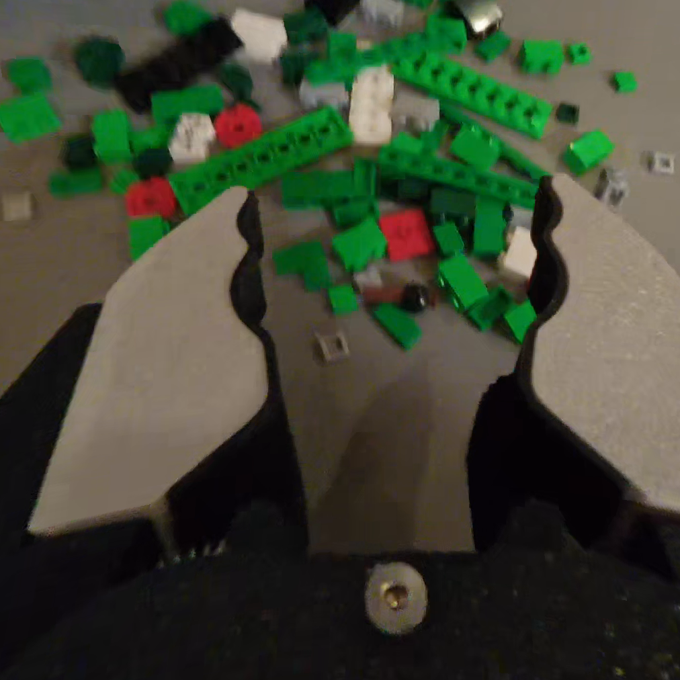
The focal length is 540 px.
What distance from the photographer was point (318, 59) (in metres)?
0.195

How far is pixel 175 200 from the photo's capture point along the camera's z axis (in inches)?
7.29

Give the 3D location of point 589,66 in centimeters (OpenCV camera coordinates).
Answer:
(10.8, -11.8, 20.1)

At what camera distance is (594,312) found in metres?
0.083

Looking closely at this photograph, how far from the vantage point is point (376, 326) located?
178 millimetres

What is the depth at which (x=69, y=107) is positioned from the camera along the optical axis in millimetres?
198

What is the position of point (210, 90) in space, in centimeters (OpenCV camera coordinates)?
(-4.7, -9.4, 19.0)

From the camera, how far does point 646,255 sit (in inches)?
3.63

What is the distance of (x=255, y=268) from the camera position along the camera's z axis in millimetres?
105

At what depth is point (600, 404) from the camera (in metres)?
0.072

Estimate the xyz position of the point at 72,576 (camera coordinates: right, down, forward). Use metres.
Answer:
(-0.026, 0.022, 0.065)

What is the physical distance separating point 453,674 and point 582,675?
0.035ft

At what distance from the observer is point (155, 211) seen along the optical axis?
0.183 meters
